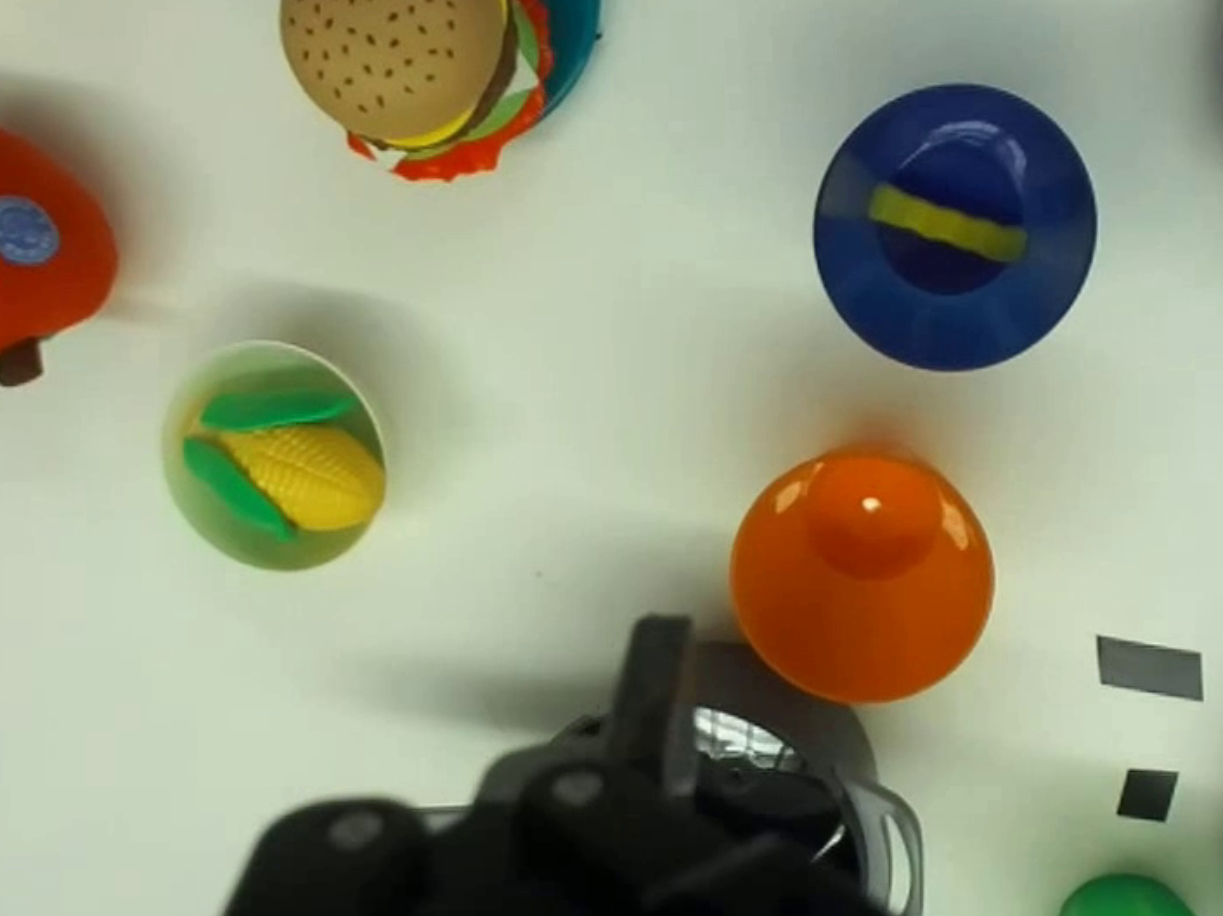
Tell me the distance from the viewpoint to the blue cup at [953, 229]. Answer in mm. 410 mm
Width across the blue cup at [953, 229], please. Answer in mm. 79 mm
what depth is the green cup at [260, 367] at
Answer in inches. 17 in
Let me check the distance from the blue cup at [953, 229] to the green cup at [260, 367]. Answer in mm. 240 mm
